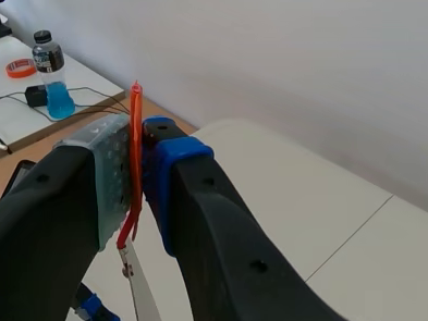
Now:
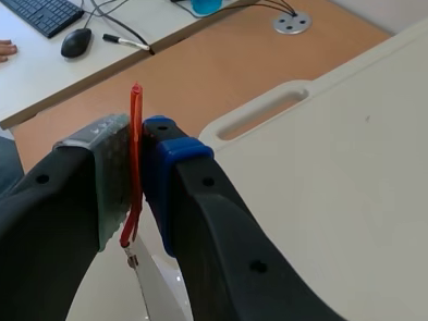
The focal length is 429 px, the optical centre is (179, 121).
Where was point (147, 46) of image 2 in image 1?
[5, 146]
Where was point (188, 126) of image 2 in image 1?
hidden
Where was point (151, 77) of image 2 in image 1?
[8, 174]
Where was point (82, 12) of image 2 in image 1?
out of view
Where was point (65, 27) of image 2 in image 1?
out of view
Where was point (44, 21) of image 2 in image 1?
out of view
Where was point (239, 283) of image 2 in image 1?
on the gripper
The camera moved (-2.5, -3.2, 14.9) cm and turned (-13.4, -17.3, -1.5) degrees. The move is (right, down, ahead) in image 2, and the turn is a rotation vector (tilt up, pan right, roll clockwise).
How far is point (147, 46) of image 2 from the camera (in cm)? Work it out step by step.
In image 1: (5, 146)
Lens distortion: small
Corrected for the turn = (5, 146) rotated by (13.4, 17.3, 1.5) degrees = (143, 43)
Shift in x = 143 - 147 = -4 px, too small to triangulate
Estimated depth ≈ 91.7 cm
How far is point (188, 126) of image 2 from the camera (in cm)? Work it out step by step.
In image 1: hidden, so can't triangulate
Estimated depth ≈ 74.6 cm
